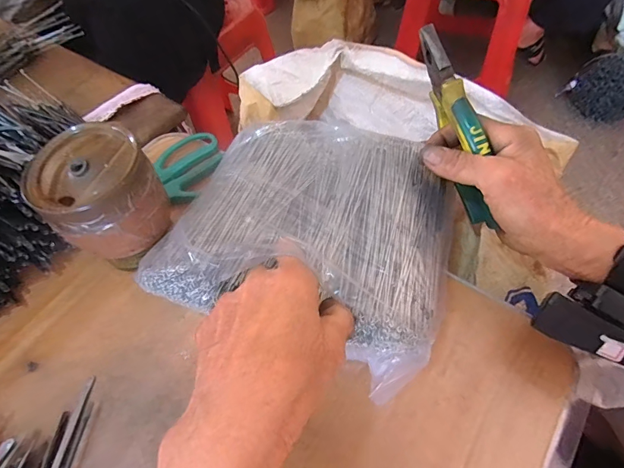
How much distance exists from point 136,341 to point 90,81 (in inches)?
15.12

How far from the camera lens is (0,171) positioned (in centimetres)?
31.6

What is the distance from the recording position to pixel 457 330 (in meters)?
0.31

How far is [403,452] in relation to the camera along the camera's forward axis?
0.26 meters

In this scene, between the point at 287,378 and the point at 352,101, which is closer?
the point at 287,378

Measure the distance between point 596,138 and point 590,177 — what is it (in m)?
0.21

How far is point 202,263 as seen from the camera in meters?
0.27

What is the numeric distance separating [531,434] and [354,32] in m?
1.57

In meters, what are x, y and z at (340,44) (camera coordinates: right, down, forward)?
(0.033, -0.221, 0.445)

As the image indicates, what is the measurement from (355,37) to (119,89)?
126.7 cm

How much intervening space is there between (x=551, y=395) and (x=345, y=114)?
13.47 inches

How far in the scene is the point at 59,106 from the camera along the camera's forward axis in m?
0.47

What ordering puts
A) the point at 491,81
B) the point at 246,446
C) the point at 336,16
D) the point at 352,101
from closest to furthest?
the point at 246,446 < the point at 352,101 < the point at 491,81 < the point at 336,16

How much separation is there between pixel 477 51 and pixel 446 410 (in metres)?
1.65

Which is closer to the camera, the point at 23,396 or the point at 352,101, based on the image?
the point at 23,396

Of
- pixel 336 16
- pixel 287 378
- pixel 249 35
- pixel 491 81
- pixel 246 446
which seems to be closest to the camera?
pixel 246 446

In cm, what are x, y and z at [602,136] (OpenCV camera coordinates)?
(96.8, -32.6, 127.4)

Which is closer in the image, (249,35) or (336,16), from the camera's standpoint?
(249,35)

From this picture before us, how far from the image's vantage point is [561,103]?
1351 millimetres

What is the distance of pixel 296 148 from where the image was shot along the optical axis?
34.5 cm

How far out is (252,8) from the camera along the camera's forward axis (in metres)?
0.95

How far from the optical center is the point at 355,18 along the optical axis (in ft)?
4.91

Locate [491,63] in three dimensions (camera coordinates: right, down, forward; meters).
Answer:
(0.546, -0.521, 1.164)
